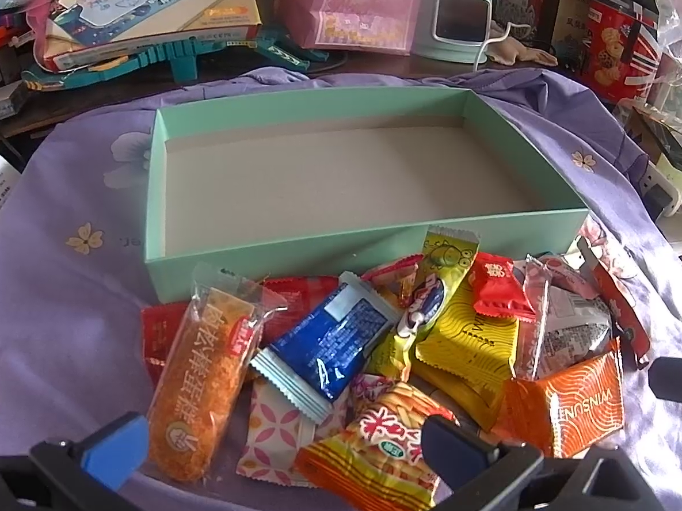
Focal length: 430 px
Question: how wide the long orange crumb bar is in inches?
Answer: about 1.8 inches

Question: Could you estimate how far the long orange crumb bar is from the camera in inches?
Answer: about 9.3 inches

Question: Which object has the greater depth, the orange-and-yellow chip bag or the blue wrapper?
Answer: the blue wrapper

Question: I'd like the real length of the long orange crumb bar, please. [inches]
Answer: about 5.0 inches

